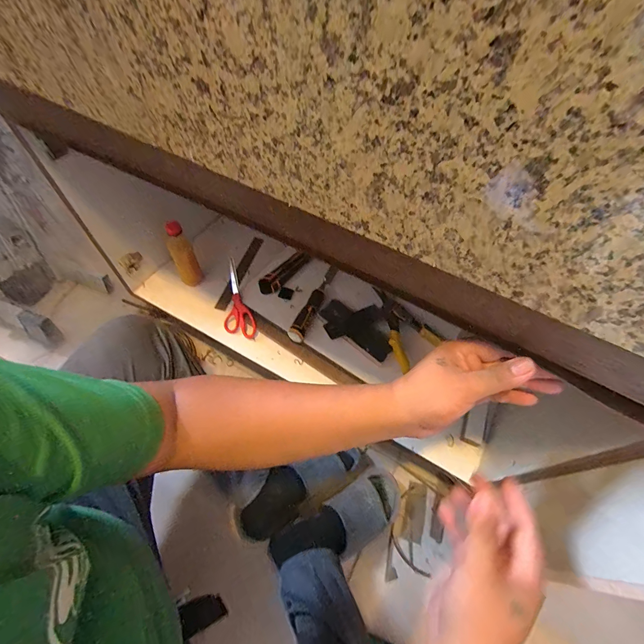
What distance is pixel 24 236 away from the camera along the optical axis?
2.963 feet

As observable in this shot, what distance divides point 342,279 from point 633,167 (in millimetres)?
677

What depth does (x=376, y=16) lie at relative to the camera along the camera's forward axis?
0.154 meters

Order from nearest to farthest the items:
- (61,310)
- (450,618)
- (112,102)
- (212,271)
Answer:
(450,618), (112,102), (212,271), (61,310)

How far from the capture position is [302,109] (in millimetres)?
206

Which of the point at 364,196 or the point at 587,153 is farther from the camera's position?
the point at 364,196

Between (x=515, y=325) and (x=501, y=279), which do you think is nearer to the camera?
(x=501, y=279)

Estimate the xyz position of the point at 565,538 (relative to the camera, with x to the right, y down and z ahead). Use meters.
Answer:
(0.267, 0.237, 0.368)

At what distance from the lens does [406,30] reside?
15.2 centimetres

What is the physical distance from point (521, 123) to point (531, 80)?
0.056 feet

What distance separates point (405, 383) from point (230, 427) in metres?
0.177

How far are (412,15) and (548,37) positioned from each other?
5.6 cm

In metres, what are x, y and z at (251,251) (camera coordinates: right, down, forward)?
(-0.197, -0.196, 0.934)

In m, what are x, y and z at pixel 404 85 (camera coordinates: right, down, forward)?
(0.041, -0.118, 0.168)

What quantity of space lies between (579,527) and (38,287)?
134.7 cm

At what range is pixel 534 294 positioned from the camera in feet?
0.714

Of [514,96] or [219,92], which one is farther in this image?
[219,92]

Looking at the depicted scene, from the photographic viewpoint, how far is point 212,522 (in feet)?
2.238

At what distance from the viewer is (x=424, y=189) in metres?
0.203

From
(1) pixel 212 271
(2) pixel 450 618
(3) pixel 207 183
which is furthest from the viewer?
(1) pixel 212 271

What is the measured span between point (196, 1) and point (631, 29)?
8.32 inches

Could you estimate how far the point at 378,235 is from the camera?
0.815 ft

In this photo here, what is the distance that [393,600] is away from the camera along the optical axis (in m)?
0.641
